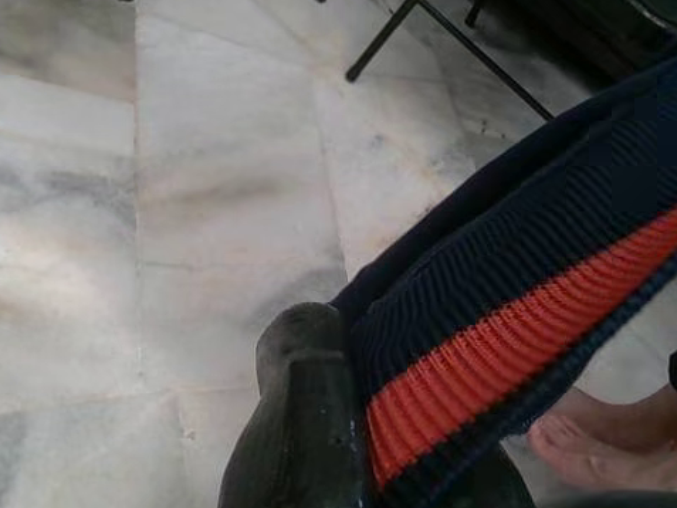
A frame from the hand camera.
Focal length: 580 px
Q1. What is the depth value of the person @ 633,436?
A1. 84.1cm from the camera.

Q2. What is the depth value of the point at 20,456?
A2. 63.9cm from the camera.

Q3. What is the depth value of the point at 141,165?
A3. 88.5cm from the camera.

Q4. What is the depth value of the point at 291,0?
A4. 121.0cm from the camera.

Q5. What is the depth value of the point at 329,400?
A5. 6.1cm from the camera.

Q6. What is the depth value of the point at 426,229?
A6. 8.9cm from the camera.

